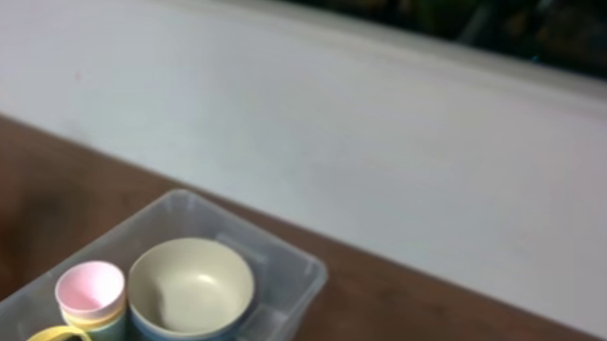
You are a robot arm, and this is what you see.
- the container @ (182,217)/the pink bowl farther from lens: the container
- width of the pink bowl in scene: 77 mm
